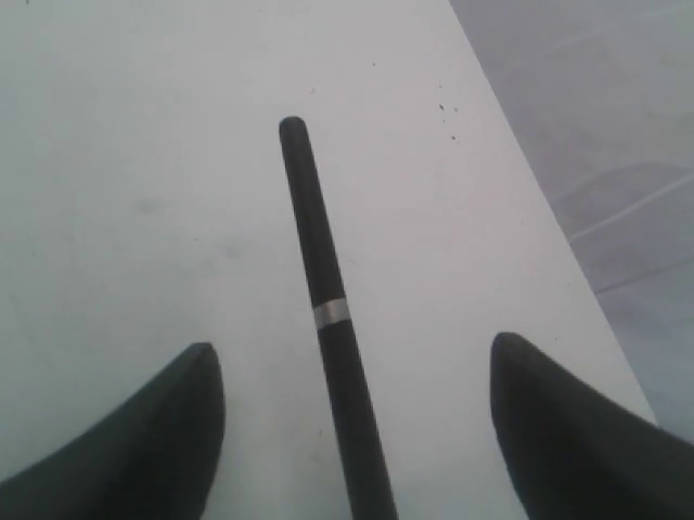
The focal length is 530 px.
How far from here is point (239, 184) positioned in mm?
186

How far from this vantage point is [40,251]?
133 mm

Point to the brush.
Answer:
(326, 315)

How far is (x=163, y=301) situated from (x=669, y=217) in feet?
1.264

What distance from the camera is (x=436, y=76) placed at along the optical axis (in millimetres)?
334

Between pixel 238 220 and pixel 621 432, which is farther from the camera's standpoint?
pixel 238 220

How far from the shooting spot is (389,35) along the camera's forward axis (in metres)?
0.316

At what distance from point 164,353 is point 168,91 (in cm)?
9.2

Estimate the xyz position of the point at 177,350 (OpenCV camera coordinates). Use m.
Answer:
(-0.045, 0.031, 0.144)

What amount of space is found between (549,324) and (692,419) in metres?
0.193

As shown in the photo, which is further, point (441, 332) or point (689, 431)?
point (441, 332)

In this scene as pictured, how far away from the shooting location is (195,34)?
20.5 cm

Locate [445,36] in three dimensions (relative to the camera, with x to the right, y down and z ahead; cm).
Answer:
(6.9, -13.9, 37.2)

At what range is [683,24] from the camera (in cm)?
38.6

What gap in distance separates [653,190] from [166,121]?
14.58 inches

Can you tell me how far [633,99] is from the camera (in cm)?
41.2

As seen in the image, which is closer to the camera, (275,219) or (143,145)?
(143,145)

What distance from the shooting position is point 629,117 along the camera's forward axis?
0.415 metres
